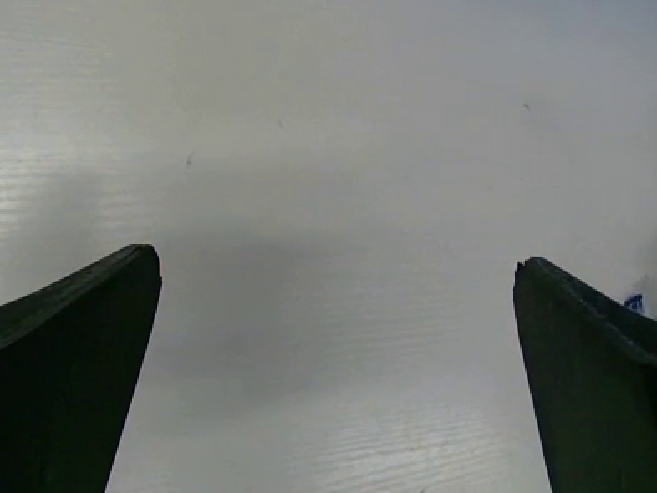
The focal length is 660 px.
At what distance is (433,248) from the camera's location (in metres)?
0.370

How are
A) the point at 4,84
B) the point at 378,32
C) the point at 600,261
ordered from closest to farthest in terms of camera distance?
the point at 4,84 → the point at 378,32 → the point at 600,261

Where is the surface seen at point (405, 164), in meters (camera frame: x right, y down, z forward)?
(0.043, -0.046, 0.361)

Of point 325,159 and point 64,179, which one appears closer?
point 64,179

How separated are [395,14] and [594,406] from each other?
0.979 feet

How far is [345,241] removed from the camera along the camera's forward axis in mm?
349

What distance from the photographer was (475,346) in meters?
0.383

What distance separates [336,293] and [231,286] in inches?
2.21

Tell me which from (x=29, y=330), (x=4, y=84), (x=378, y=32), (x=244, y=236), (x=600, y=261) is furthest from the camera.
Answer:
(x=600, y=261)

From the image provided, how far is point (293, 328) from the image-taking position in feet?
1.118

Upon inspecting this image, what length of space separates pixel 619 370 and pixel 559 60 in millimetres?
353

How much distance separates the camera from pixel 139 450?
0.316 metres

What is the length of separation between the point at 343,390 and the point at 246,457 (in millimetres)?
59

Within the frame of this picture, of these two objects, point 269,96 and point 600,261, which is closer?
point 269,96

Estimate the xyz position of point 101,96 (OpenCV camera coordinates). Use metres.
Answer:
(-0.104, -0.069, 0.301)

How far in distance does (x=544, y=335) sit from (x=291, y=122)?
0.233m

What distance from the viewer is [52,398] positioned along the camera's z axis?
10.5 cm

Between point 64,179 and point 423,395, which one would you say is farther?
point 423,395

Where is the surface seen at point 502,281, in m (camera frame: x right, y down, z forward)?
(0.103, 0.021, 0.387)

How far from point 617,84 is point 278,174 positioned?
0.242 meters

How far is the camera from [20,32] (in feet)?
0.944

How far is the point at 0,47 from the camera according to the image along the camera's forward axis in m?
0.285

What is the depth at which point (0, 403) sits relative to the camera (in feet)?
0.296
